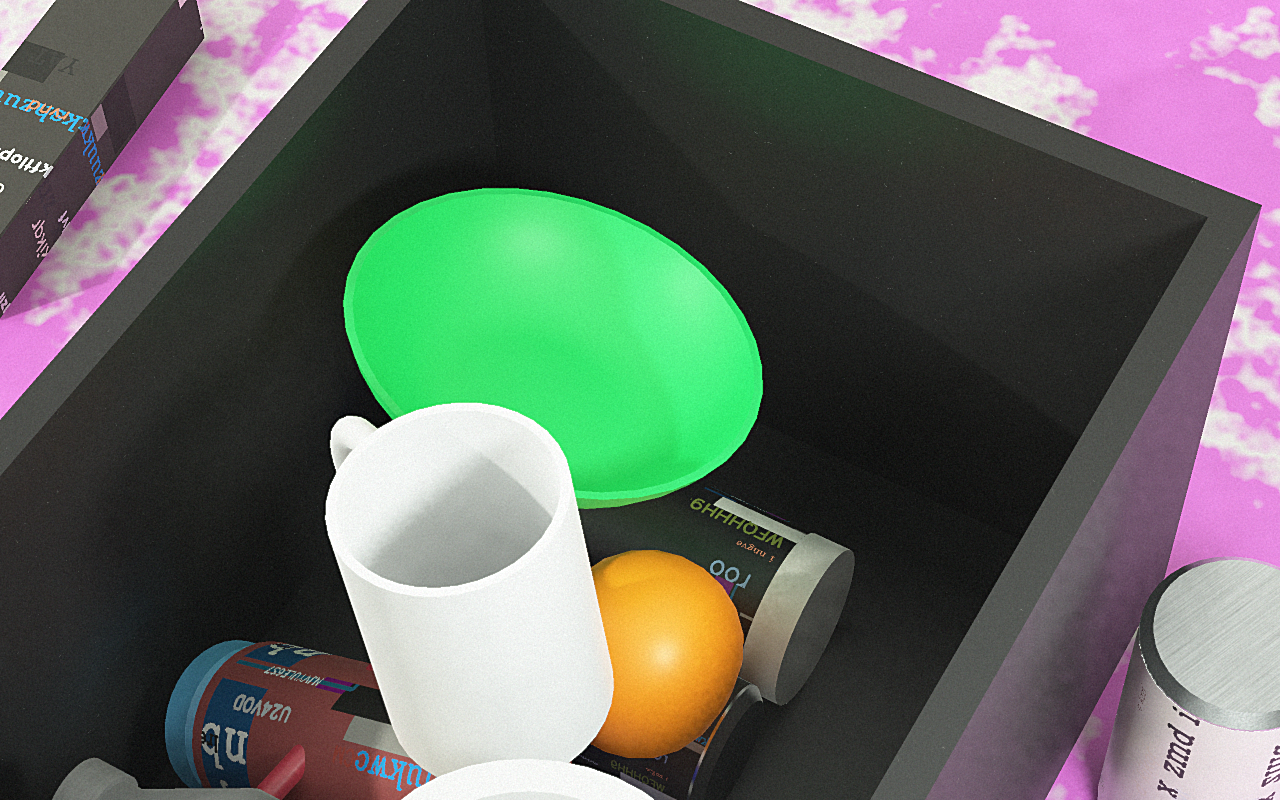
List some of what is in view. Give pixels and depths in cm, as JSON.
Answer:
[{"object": "bowl", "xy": [558, 334], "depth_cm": 91.9}]

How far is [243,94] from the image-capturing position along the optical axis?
1.171m

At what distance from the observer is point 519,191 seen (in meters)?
0.918

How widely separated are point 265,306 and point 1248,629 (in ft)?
1.128

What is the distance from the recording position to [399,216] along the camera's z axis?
0.892 meters

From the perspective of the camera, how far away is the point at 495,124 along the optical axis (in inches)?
39.27

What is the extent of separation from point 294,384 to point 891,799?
1.033 feet

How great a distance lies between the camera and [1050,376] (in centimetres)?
93.4

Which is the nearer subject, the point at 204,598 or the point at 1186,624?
the point at 1186,624

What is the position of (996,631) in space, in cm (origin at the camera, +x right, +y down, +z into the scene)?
(10.1, 6.5, 74.3)

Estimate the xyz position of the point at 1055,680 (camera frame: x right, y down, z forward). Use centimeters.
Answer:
(13.4, 9.1, 85.0)

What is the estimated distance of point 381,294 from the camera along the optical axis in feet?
2.899

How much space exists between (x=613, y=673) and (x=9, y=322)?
0.370m

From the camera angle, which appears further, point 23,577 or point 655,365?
point 655,365

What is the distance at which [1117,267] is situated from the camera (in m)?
0.872

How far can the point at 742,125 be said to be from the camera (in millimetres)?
920

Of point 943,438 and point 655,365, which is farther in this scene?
point 943,438

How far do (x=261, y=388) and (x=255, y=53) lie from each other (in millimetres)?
315
